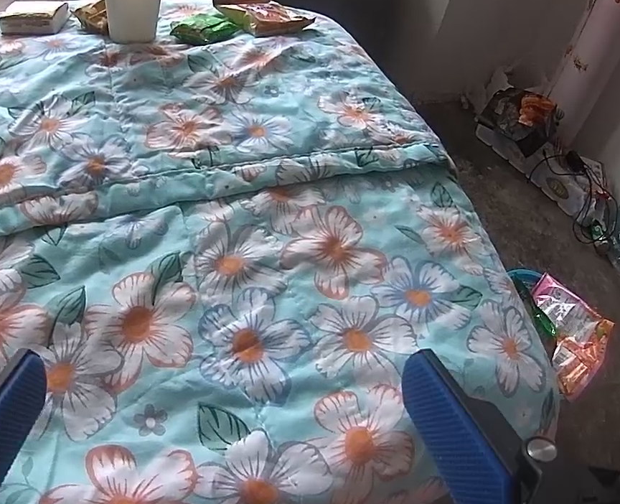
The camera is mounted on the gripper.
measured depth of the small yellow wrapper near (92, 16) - 393mm
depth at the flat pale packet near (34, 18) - 371mm
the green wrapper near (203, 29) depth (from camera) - 419mm
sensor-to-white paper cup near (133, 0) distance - 363mm
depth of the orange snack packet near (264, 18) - 468mm
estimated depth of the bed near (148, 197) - 284mm
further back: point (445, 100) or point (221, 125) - point (445, 100)
